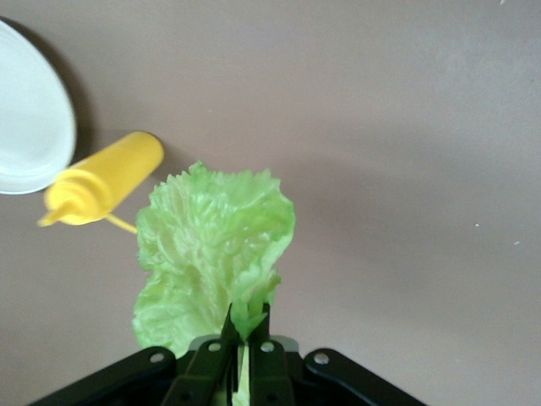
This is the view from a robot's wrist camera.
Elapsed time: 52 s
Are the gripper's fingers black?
Yes, the gripper's fingers are black.
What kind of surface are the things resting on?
They are on a plain, smooth greyish-brown surface.
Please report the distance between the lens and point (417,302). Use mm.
473 millimeters, roughly.
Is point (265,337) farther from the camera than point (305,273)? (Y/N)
N
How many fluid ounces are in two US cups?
There are 16 US fluid ounces in two US cups.
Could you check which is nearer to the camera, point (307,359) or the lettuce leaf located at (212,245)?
The nearer one is point (307,359).
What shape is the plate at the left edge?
Round
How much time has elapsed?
52 seconds
